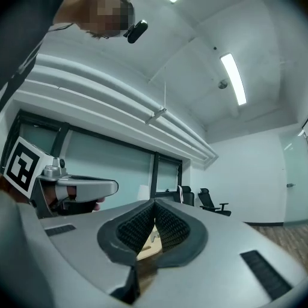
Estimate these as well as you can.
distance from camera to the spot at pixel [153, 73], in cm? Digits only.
152.3
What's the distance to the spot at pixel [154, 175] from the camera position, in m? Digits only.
1.797
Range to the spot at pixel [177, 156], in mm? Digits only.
2088
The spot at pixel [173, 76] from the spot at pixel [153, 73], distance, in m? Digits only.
0.451
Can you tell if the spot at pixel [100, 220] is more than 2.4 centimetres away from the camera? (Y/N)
Y
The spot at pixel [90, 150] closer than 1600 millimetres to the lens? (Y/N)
Y
